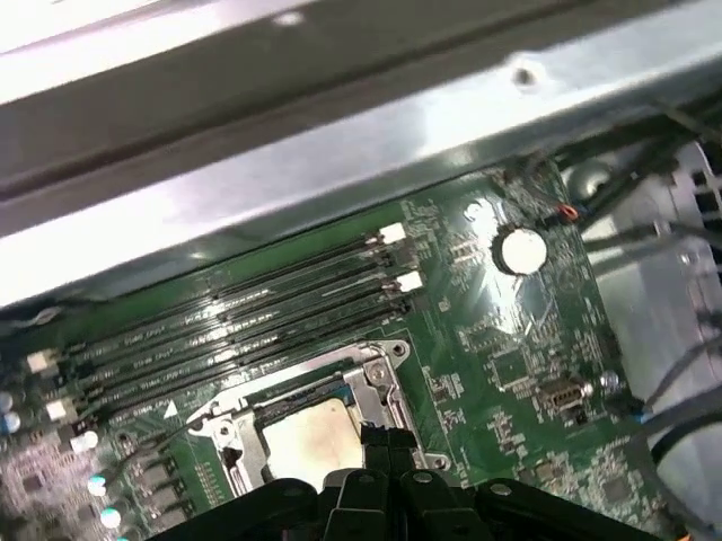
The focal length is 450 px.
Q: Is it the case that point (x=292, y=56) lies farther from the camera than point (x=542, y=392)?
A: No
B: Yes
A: A
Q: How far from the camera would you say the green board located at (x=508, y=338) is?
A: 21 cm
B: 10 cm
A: A
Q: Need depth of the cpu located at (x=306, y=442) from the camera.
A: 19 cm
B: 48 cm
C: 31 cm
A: A
